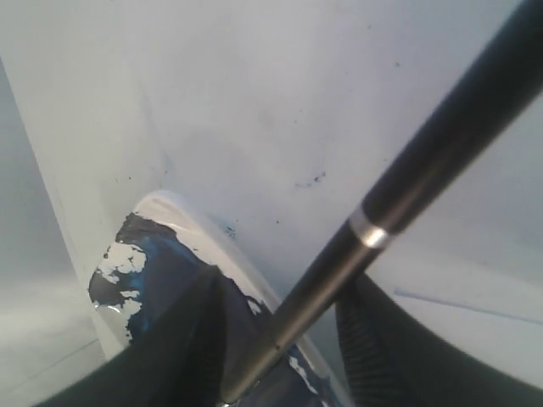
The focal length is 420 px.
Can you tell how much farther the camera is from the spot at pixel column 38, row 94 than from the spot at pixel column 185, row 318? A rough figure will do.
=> 10 inches.
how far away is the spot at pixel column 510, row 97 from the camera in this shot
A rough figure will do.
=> 3 inches.
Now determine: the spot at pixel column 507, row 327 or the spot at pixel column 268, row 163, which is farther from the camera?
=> The spot at pixel column 268, row 163.
